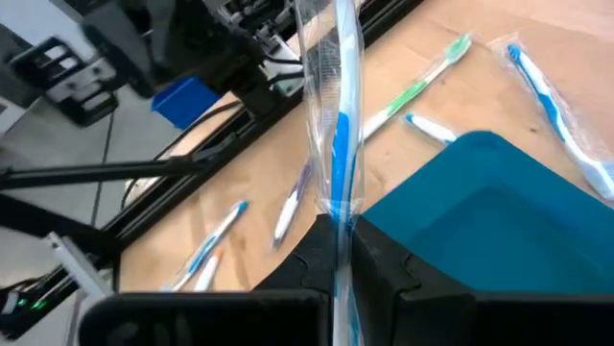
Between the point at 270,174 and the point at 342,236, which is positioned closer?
the point at 342,236

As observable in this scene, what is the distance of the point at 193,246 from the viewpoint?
43.9 cm

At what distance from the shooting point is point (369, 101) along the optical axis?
1.306 feet

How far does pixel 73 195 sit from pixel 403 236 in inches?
139.22

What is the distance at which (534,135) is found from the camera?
0.27m

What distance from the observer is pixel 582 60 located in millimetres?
280

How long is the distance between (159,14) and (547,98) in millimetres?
325

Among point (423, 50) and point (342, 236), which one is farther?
point (423, 50)

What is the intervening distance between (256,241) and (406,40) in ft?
1.09

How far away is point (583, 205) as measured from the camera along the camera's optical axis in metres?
0.18

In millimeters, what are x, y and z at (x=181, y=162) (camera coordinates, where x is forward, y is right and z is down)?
(475, -195, -18)

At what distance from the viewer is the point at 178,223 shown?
485 mm

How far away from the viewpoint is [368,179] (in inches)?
13.38

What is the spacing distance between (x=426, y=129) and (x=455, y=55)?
0.11 meters

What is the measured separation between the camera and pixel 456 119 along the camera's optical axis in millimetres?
320

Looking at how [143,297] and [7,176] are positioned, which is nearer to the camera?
[143,297]

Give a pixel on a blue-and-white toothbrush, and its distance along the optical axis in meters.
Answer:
[338,125], 0.110 meters

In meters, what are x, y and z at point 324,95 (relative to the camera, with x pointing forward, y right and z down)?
(0.114, 0.006, -0.029)
